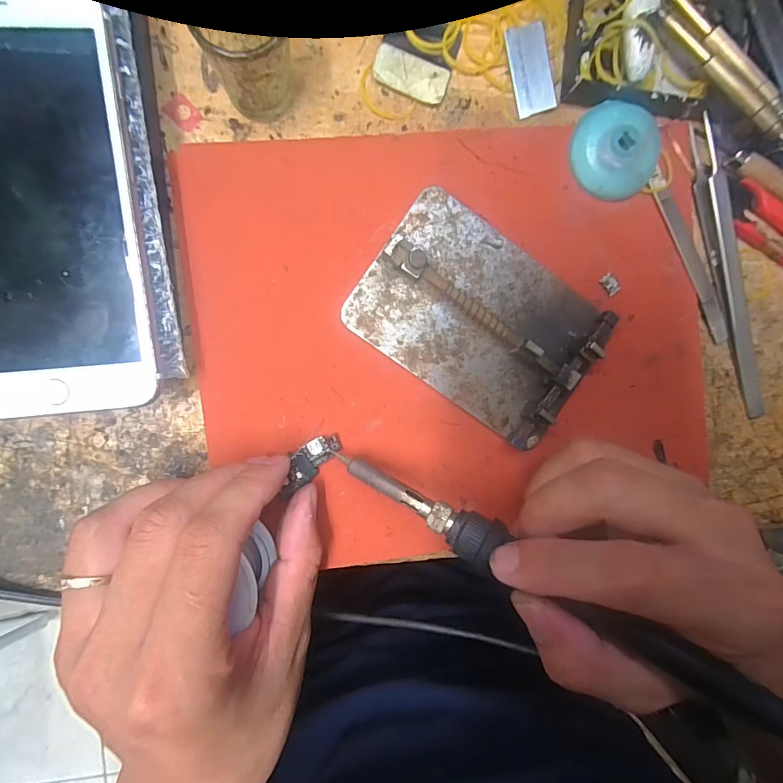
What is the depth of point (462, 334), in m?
0.189
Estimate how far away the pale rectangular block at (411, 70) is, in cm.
19.6
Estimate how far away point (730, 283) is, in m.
0.208
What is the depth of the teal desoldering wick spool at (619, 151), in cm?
20.0
